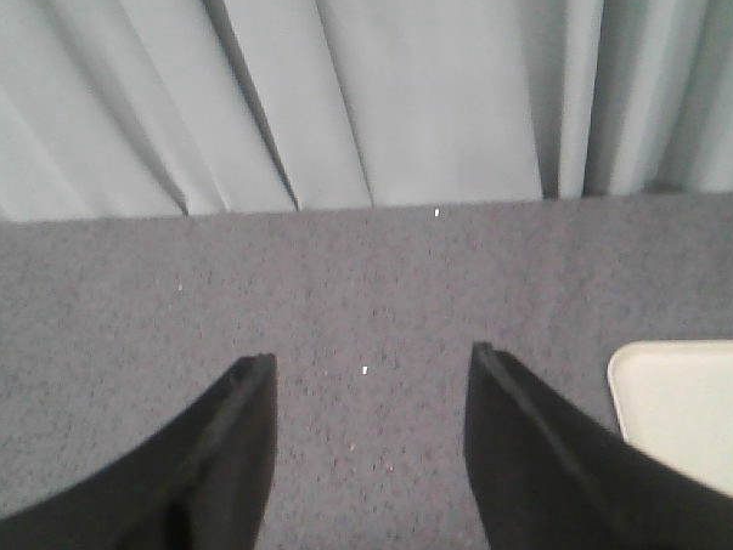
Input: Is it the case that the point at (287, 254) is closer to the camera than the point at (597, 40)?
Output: nope
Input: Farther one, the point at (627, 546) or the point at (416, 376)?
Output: the point at (416, 376)
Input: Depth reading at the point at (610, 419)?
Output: roughly 48.1 centimetres
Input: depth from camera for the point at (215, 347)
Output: roughly 57.9 centimetres
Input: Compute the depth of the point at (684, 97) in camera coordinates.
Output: roughly 60.3 centimetres
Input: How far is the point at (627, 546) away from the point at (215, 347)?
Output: roughly 54.6 centimetres
